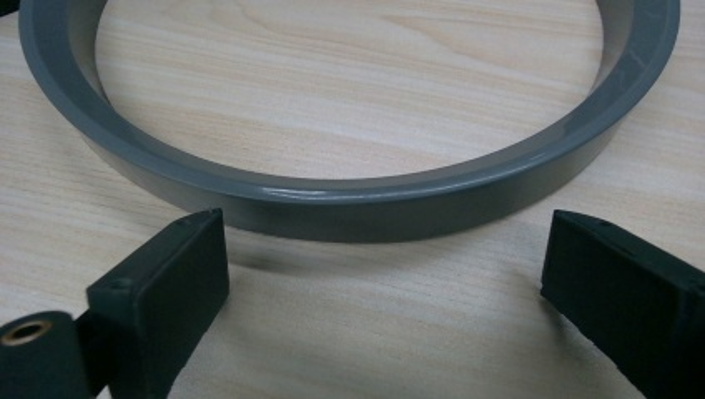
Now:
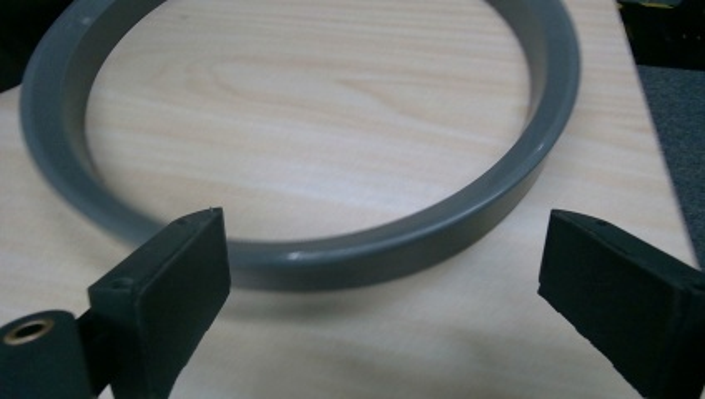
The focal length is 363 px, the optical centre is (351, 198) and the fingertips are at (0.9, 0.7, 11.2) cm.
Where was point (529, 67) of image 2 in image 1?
[599, 8]
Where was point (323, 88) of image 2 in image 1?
[366, 25]
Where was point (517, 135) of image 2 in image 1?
[594, 82]
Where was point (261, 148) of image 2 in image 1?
[298, 84]
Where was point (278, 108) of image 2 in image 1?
[316, 44]
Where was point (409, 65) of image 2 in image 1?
[464, 3]
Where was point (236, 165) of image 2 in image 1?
[270, 102]
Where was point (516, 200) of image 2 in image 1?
[595, 152]
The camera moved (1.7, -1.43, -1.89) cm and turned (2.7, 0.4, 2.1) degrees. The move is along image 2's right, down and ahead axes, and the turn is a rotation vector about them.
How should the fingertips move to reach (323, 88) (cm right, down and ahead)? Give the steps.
Match in image 1: (366, 25)
Lens distortion: small
Without the rotation = (366, 25) rotated by (-2.7, -0.4, -2.1) degrees = (357, 45)
Shift in y = 45 − 88 = -43 px
Pixels from centre = 45 − 198 = -153 px
Depth = (focal length × move down − pixels from centre × move ahead) ÷ shift = (363 × (-1.43) − (-153) × (-1.89)) ÷ (-43) = (-519.09 − 289.17) ÷ (-43) = -808.26 ÷ (-43) = 18.8 cm
Right of the camera = (x − centre x) × depth ÷ focal length = (323 − 351) × 18.8 ÷ 363 = -1.5 cm
Down from the camera = (y − centre y) × depth ÷ focal length = (88 − 198) × 18.8 ÷ 363 = -5.7 cm
Offset = (right, down, depth) − fingertips = (-1.5, -5.7, 18.8) − (0.9, 0.7, 11.2) = (-2.4, -6.4, 7.6) cm
Between the fingers? no
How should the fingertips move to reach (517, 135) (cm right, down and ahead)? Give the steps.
Match in image 1: (594, 82)
Lens distortion: small
Without the rotation = (594, 82) rotated by (-2.7, -0.4, -2.1) degrees = (583, 93)
Shift in x = 583 − 517 = 66 px
Pixels from centre = 583 − 351 = 232 px
Depth = (focal length × move right − pixels from centre × move ahead) ÷ shift = (363 × 1.7 − 232 × (-1.89)) ÷ 66 = (617.1 − (-438.48)) ÷ 66 = 1055.58 ÷ 66 = 16.0 cm
Right of the camera = (x − centre x) × depth ÷ focal length = (517 − 351) × 16.0 ÷ 363 = 7.3 cm
Down from the camera = (y − centre y) × depth ÷ focal length = (135 − 198) × 16.0 ÷ 363 = -2.8 cm
Offset = (right, down, depth) − fingertips = (7.3, -2.8, 16.0) − (0.9, 0.7, 11.2) = (6.4, -3.5, 4.8) cm
Between the fingers? no
